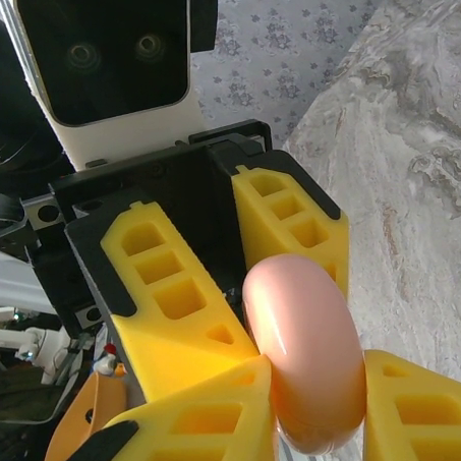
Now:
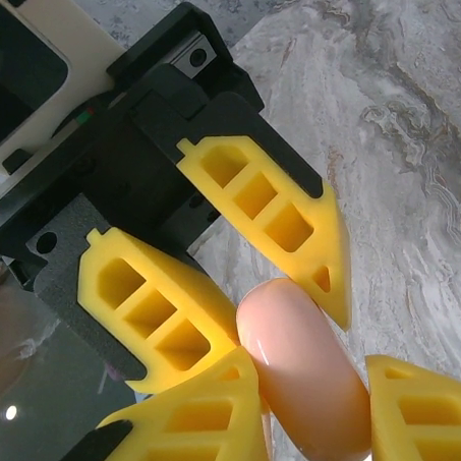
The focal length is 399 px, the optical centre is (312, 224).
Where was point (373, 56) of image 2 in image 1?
[414, 108]
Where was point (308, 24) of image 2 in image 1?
[355, 92]
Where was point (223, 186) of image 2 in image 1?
moved
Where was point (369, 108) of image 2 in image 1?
[416, 158]
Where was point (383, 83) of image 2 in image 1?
[425, 132]
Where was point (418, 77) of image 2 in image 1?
[458, 119]
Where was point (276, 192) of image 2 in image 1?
moved
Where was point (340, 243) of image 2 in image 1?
moved
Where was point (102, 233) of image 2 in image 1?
moved
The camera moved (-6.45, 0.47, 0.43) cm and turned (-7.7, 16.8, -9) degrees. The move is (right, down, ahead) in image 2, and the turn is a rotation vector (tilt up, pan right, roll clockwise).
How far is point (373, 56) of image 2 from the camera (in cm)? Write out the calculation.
In image 1: (414, 108)
Lens distortion: small
Without the rotation = (414, 108) rotated by (7.7, -16.8, 9) degrees = (318, 61)
Shift in x = 318 - 373 = -55 px
Pixels from centre = 318 - 312 = 6 px
Depth = (focal length * move right - pixels from centre * move ahead) / shift = (399 * (-6.45) - 6 * 0.43) / (-55) = (-2573.55 - 2.58) / (-55) = -2576.13 / (-55) = 46.8 cm
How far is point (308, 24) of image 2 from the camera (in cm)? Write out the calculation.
In image 1: (355, 92)
Lens distortion: small
Without the rotation = (355, 92) rotated by (7.7, -16.8, 9) degrees = (262, 28)
Shift in x = 262 - 308 = -46 px
Pixels from centre = 262 - 312 = -50 px
Depth = (focal length * move right - pixels from centre * move ahead) / shift = (399 * (-6.45) - (-50) * 0.43) / (-46) = (-2573.55 - (-21.5)) / (-46) = -2552.05 / (-46) = 55.5 cm
